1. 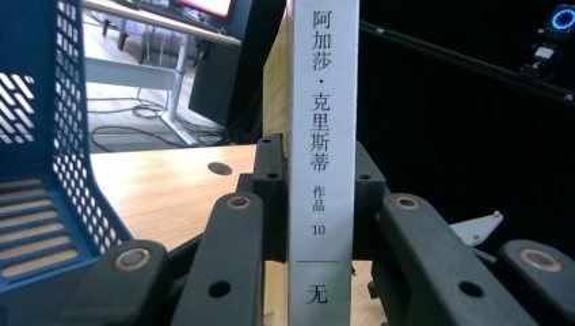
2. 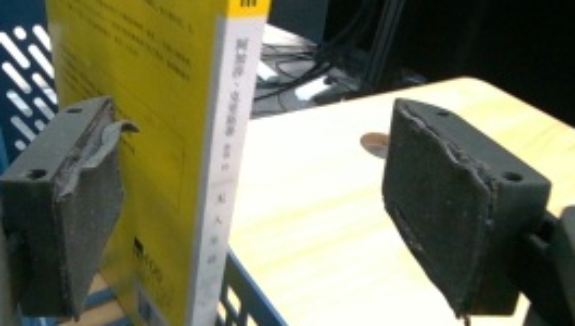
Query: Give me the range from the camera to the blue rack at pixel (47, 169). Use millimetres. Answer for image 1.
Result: Around 390 millimetres.
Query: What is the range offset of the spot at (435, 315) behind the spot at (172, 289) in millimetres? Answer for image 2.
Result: Around 118 millimetres.
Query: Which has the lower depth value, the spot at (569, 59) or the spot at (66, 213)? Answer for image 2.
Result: The spot at (66, 213).
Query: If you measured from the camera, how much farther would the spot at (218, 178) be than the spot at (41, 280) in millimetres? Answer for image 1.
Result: Around 355 millimetres.
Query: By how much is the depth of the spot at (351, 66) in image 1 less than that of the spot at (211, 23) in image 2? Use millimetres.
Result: 60 millimetres.
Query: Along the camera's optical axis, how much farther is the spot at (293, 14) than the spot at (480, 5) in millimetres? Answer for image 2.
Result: Around 505 millimetres.
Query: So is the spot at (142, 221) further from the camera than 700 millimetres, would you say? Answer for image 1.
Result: No.
